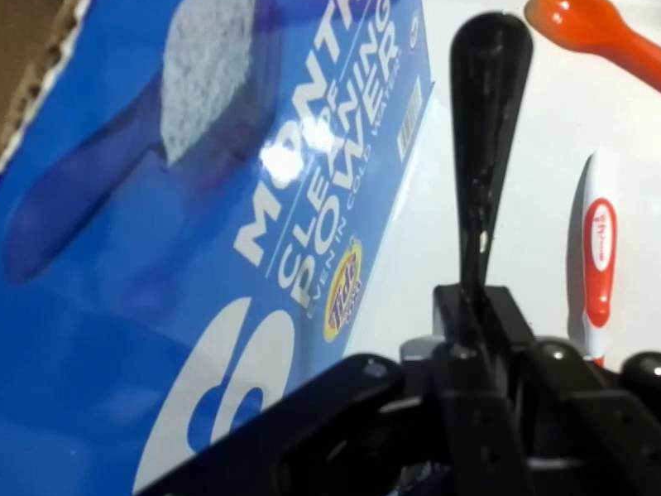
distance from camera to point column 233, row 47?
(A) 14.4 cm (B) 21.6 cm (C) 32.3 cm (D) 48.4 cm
A
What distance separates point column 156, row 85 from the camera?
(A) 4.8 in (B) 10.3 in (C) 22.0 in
A
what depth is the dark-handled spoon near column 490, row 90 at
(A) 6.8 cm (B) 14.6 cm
B
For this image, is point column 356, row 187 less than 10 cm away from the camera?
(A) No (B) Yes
A
